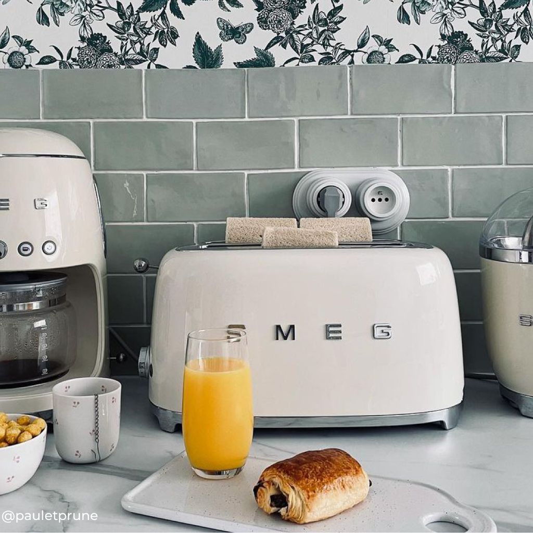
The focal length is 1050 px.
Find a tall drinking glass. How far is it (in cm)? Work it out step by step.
Position in the image: (217, 402)
Opposite edges: (217, 329), (218, 478)
Size in pixels = sqrt((218 - 217)^2 + (478 - 329)^2) = 149 px
Actual size ≈ 15.1 cm
Depth = focal length * actual size / size in pixels = 1050 * 15.1 / 149 = 106.4 cm
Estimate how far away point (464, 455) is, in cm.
114.7
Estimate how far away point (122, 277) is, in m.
1.46
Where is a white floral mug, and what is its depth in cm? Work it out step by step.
Position in the image: (87, 418)
Opposite edges: (81, 461), (91, 377)
Size in pixels = sqrt((91 - 81)^2 + (461 - 377)^2) = 85 px
Actual size ≈ 9.1 cm
Depth = focal length * actual size / size in pixels = 1050 * 9.1 / 85 = 112.4 cm
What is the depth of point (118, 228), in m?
1.45
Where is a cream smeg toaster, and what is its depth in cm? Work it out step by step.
Position in the image: (318, 330)
Opposite edges: (153, 314), (459, 346)
Size in pixels = sqrt((459 - 153)^2 + (346 - 314)^2) = 308 px
Actual size ≈ 34.9 cm
Depth = focal length * actual size / size in pixels = 1050 * 34.9 / 308 = 119.0 cm
